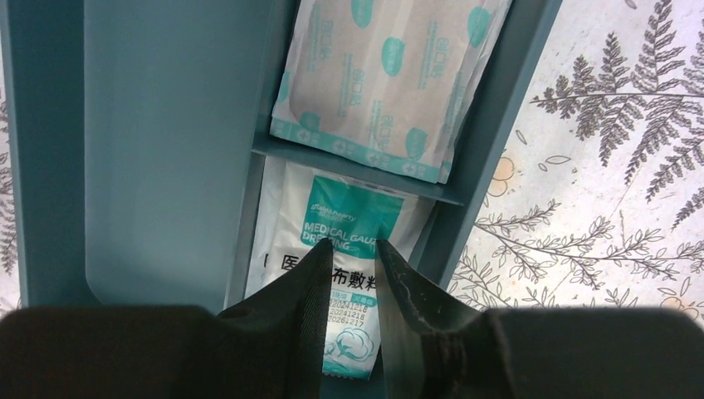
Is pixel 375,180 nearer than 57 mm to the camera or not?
no
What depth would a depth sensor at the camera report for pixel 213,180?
Somewhere near 148 mm.
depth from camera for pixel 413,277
It's about 101 mm away.
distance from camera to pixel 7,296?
The depth is 173 mm.
